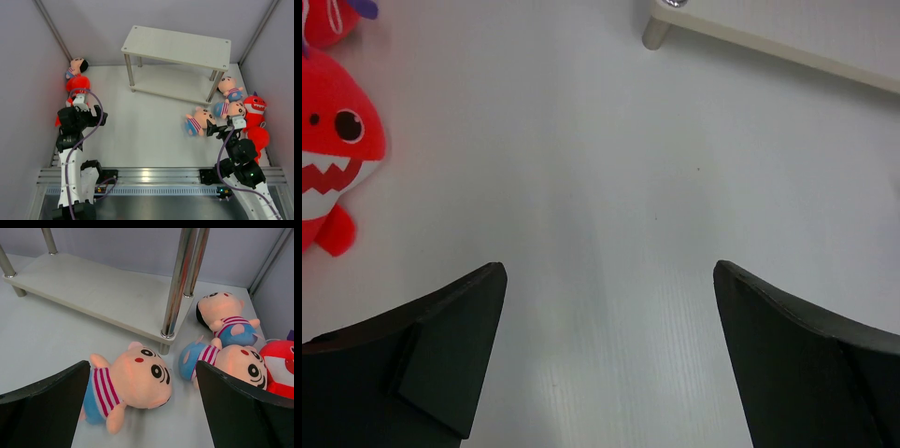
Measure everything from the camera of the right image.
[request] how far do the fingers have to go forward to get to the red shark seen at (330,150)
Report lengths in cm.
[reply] ~11.3 centimetres
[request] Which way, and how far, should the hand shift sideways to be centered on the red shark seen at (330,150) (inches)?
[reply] 7.4 inches to the left
